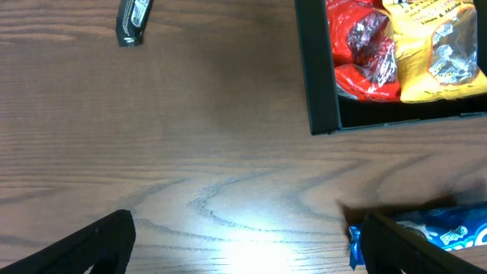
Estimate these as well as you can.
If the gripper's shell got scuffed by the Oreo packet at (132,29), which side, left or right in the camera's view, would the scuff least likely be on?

right

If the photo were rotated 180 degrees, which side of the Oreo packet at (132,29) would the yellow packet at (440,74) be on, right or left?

left

